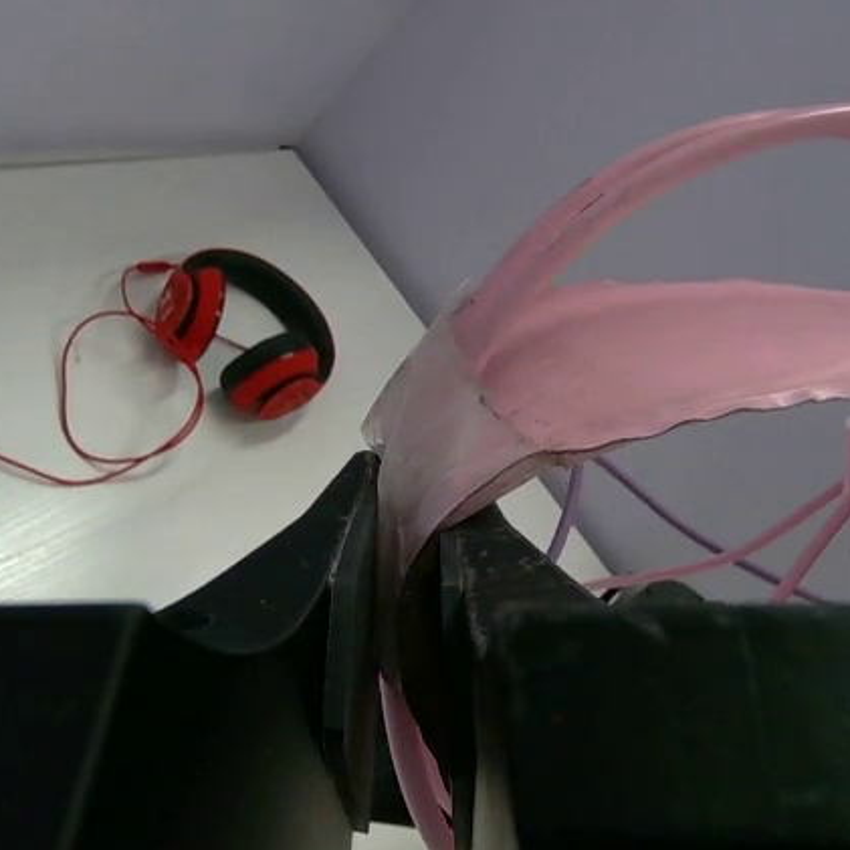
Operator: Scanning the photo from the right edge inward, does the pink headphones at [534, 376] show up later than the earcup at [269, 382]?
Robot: No
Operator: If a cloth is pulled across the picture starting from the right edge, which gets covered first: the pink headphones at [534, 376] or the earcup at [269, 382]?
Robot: The pink headphones
